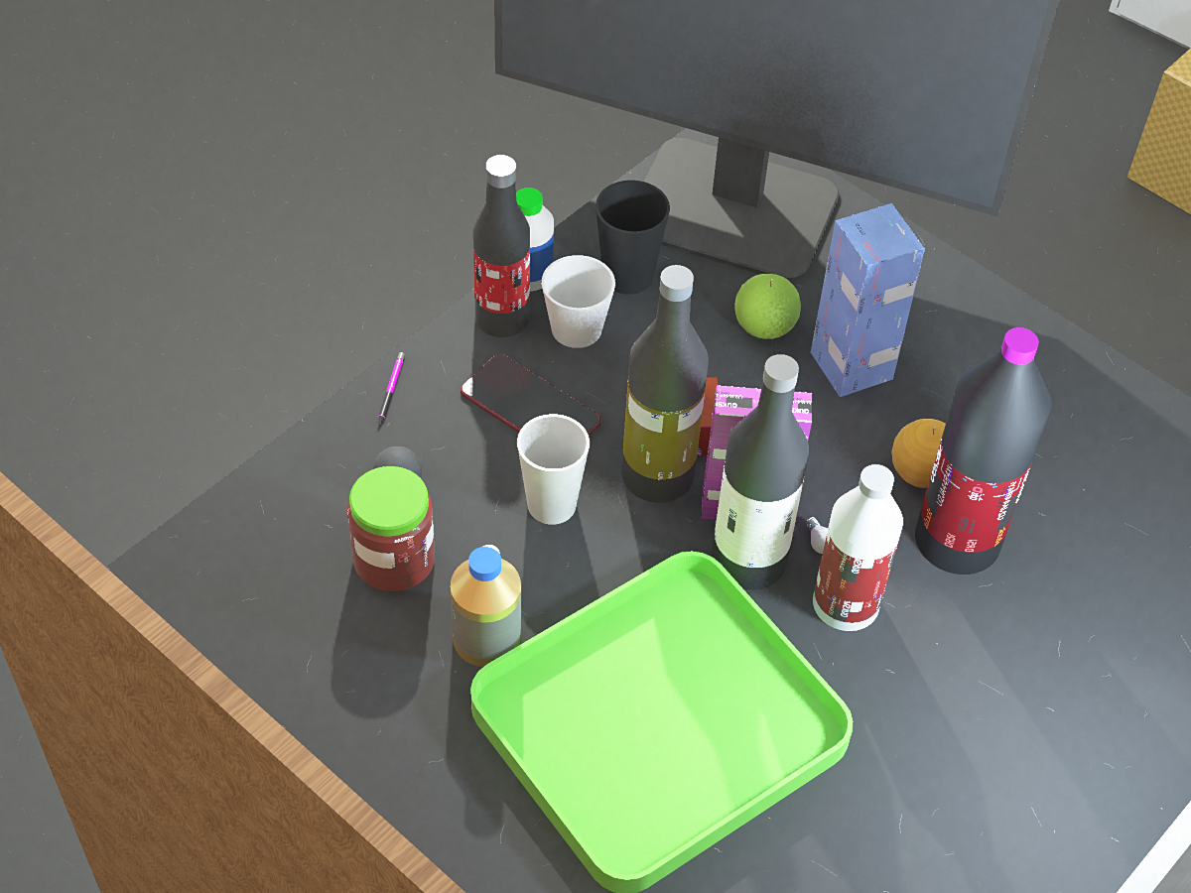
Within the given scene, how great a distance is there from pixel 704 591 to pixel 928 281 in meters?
0.50

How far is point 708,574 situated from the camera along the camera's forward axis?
75.55 inches

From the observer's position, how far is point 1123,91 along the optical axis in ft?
11.42

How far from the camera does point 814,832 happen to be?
175.6cm

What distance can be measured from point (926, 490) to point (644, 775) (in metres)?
0.41

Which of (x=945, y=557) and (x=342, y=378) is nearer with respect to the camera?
(x=945, y=557)

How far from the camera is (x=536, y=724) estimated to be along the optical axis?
5.943 ft

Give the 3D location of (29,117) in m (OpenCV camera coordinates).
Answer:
(-0.986, -0.573, 3.348)

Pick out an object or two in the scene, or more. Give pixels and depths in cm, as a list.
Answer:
- bottle [501, 255]: 200.1 cm

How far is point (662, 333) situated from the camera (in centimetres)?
180.4

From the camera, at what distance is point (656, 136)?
3.37m

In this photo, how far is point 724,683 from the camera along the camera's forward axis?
1.85 meters

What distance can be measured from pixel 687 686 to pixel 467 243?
1501 millimetres

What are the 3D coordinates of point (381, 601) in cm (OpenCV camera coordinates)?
(-21.1, 15.3, 189.3)

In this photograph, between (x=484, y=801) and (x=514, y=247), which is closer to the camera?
(x=484, y=801)

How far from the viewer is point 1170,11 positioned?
3515 mm

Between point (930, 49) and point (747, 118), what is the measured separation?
0.787ft

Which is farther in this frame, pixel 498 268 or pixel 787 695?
pixel 498 268
